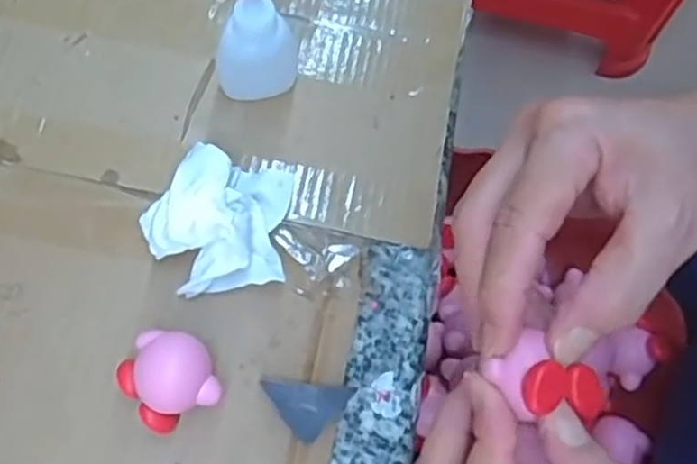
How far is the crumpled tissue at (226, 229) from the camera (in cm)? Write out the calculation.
Opposite edges: (200, 142), (200, 295)
Physical span ≈ 6.3 cm
Apparent span = 295 − 142 = 153 px
Focal length ≈ 720 px
Depth = focal length × physical span ÷ apparent span = 720 × 6.3 ÷ 153 = 29.6 cm
